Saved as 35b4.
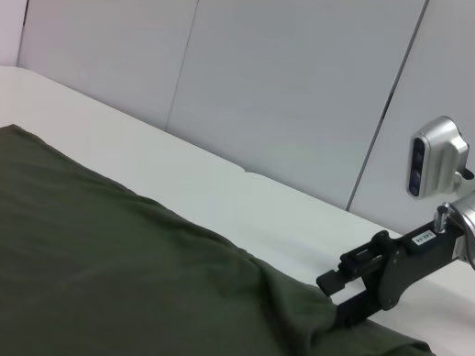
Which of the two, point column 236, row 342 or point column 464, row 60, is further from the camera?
Point column 464, row 60
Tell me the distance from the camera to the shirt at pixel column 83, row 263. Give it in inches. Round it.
About 20 inches
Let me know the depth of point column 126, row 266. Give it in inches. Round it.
About 20 inches
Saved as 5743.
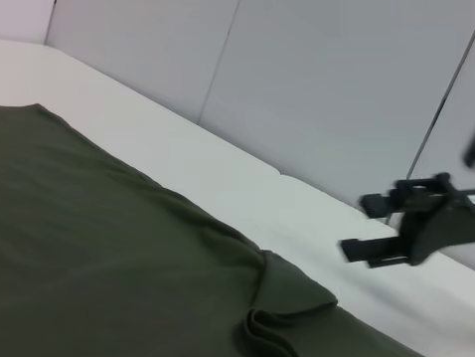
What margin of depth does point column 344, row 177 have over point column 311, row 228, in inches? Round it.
About 6 inches
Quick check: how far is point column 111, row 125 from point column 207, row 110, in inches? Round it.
About 8 inches
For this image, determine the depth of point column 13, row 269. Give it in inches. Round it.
About 18 inches
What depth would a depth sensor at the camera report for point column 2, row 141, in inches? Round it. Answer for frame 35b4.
About 29 inches
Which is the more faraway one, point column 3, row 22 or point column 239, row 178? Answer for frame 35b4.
Point column 3, row 22
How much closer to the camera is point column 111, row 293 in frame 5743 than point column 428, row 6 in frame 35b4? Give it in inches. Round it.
13 inches
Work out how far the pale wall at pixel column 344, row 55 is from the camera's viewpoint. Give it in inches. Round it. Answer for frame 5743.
About 35 inches
